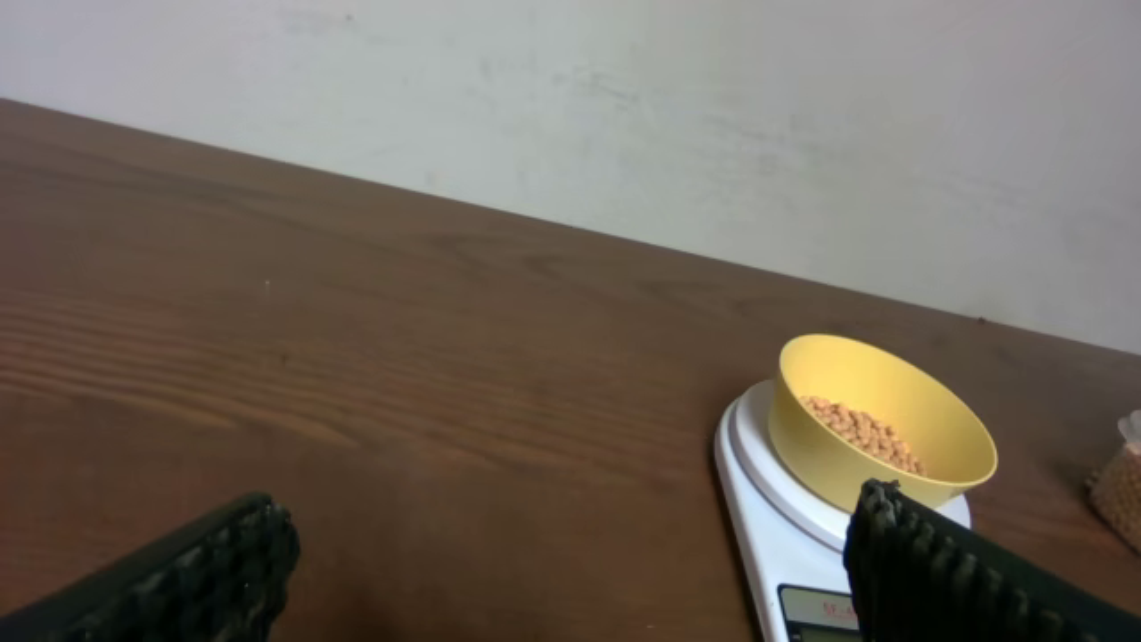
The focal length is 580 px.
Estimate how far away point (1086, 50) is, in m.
0.56
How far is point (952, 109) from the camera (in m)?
0.58
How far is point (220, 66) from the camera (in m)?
0.52
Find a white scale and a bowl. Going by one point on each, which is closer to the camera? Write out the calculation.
White scale: pixel (790, 526), depth ≈ 30.3 cm
Bowl: pixel (838, 368), depth ≈ 37.0 cm
Depths: 30.3 < 37.0
Answer: white scale
